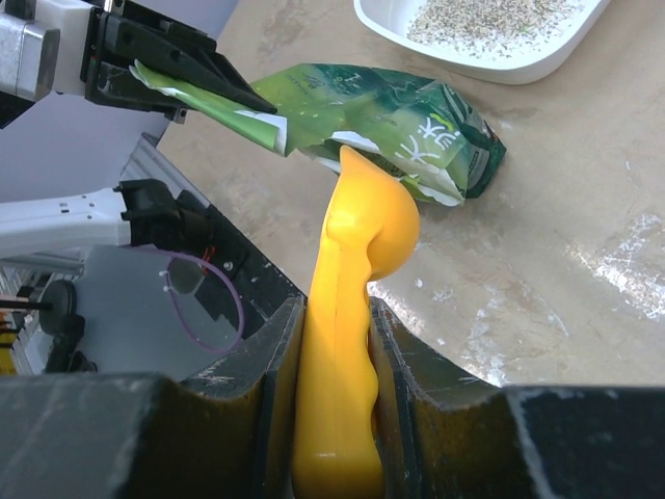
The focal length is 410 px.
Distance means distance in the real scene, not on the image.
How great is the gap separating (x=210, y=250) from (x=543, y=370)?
19.01 inches

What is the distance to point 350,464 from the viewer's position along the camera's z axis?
0.301 feet

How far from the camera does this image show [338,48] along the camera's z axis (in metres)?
0.594

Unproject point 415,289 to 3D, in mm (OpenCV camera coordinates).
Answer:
(86, 39, 477)

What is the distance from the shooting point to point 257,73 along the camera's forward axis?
67.2 cm

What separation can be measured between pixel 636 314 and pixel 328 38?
0.530 m

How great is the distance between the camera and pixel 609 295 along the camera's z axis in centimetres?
38.1

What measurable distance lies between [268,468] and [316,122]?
292 mm

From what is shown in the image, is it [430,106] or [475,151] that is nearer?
[430,106]

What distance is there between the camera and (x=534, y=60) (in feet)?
1.224

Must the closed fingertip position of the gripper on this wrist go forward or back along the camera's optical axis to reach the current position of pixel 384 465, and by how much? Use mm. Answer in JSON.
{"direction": "back", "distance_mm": 63}

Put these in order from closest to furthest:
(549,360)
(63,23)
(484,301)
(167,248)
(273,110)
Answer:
(63,23), (273,110), (549,360), (484,301), (167,248)

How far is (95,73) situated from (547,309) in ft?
1.422

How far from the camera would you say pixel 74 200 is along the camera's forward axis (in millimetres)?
500

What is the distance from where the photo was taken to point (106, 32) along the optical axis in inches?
10.47

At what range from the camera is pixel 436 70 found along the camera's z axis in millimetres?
510

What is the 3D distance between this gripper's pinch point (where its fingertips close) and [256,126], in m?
0.166

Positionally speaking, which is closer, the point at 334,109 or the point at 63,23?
the point at 63,23

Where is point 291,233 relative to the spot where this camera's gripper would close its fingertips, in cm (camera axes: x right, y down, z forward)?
(-6.8, -5.0, 43.1)

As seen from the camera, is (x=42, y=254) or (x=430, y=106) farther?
(x=42, y=254)

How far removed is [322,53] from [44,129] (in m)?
0.486

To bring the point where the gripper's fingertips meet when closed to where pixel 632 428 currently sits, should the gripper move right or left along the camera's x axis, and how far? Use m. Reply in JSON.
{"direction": "right", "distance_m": 0.024}

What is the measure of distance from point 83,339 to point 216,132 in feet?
1.553

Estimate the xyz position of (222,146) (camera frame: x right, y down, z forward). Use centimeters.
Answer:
(-19.7, -18.4, 68.3)

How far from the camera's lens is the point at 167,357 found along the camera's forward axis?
654 mm

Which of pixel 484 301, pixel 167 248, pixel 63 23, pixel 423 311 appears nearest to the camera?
pixel 63 23

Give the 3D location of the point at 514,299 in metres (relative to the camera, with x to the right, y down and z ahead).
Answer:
(0.180, 0.046, 0.422)
